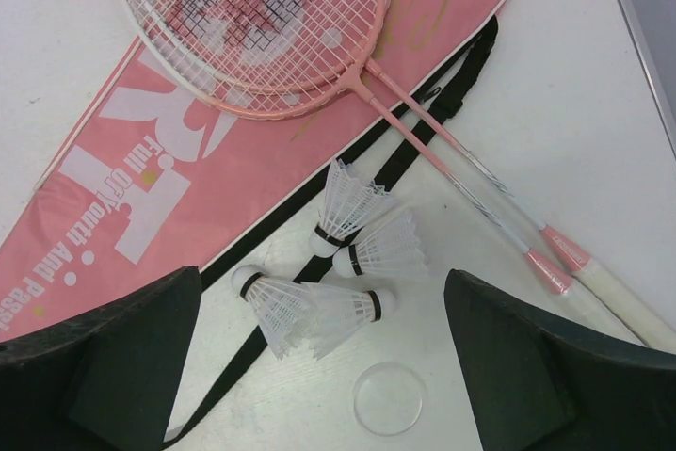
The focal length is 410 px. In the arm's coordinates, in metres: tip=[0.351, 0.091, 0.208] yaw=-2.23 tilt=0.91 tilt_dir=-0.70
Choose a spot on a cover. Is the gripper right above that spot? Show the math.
Cover: pixel (56, 227)
Going straight down, the gripper lands at: (312, 254)
Error right in the picture ≈ -0.216 m
Error up in the picture ≈ 0.022 m
Picture right, in the arm's axes = (cos(yaw), sin(yaw)) = (cos(-2.23), sin(-2.23)) = (-0.612, -0.790)
Picture up, in the arm's axes = (-sin(yaw), cos(yaw)) = (0.790, -0.612)
Move = error right · picture right + error up · picture up = -0.216 · (-0.612, -0.790) + 0.022 · (0.790, -0.612) = (0.150, 0.157) m
New position = tip + move = (0.351, 0.091) + (0.150, 0.157) = (0.501, 0.248) m
Distance to move = √(0.150² + 0.157²) = 0.217 m
Lined up (within 0.02 m)? 0.217 ≥ 0.02, so no
